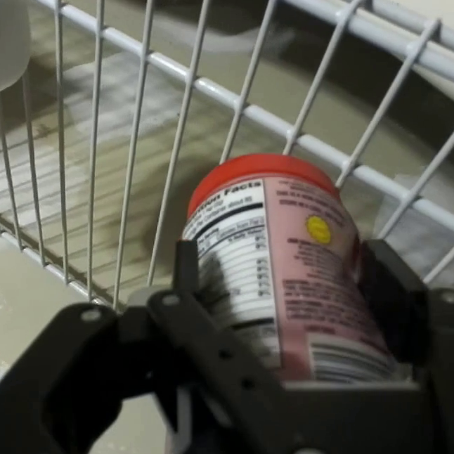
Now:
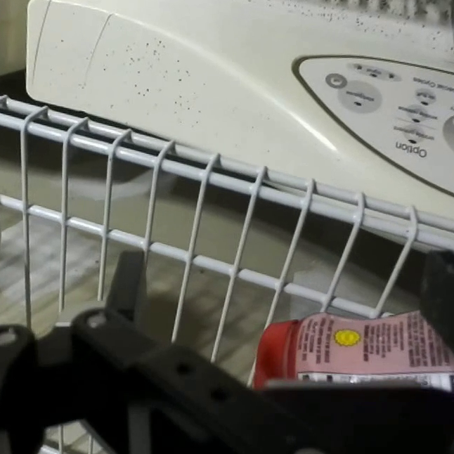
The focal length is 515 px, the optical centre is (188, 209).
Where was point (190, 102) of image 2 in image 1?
out of view
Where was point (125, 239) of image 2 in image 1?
[166, 67]
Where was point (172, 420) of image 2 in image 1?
on the gripper
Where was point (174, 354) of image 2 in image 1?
on the gripper
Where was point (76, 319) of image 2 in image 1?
on the gripper
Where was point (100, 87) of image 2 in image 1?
out of view
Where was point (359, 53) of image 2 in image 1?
out of view
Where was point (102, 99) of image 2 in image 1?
out of view
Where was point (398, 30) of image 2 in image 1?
out of view
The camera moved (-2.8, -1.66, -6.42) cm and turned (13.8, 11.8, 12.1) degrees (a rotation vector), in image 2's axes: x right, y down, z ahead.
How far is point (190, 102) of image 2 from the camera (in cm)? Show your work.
In image 1: out of view, so can't triangulate
Depth by eye ≈ 48.0 cm
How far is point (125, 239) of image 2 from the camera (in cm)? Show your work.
In image 1: (166, 67)
Lens distortion: small
Without the rotation = (166, 67) rotated by (-13.8, -11.8, -12.1) degrees = (44, 210)
Parallax in x = 44 − 125 = -81 px
Pixels from centre = 44 − 188 = -144 px
Depth = (focal length × move right − pixels from centre × move ahead) / parallax = (515 × (-2.8) − (-144) × (-6.42)) / (-81) = (-1442 − 924.48) / (-81) = -2366.48 / (-81) = 29.2 cm
